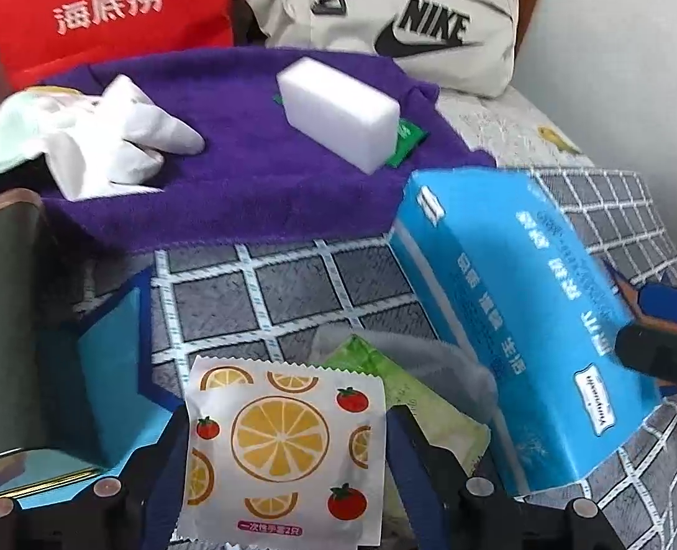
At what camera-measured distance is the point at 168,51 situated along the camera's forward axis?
0.285 meters

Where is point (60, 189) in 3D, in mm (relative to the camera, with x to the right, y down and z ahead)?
(-148, -52, 164)

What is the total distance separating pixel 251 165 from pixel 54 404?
0.186m

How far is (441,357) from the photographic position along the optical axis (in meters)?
0.163

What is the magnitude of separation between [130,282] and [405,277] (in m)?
0.147

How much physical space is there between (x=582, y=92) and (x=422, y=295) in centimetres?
56.5

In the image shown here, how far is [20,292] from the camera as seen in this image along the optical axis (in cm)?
10.0

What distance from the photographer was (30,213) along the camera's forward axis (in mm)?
123

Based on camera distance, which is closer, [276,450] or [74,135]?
[276,450]

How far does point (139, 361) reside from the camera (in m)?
0.152

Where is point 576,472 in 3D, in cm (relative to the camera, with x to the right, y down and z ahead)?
(9.1, 6.8, 10.7)

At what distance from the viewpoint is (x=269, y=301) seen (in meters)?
0.185

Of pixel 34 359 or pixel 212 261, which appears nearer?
pixel 34 359

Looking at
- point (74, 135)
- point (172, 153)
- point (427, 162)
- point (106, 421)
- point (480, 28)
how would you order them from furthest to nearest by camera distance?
point (480, 28) > point (427, 162) > point (172, 153) > point (74, 135) > point (106, 421)

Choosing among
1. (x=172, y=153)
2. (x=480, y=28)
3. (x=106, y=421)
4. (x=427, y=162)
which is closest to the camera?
(x=106, y=421)

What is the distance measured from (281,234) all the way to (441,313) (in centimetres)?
9.3

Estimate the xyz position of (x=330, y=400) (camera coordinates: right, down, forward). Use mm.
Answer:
(-2, 39, 114)

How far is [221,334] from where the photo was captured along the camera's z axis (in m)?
0.168

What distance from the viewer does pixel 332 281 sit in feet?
0.656

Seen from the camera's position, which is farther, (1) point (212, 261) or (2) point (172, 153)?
(2) point (172, 153)

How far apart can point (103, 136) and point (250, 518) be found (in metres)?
0.205

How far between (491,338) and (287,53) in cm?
29.8

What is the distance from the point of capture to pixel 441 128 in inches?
10.59
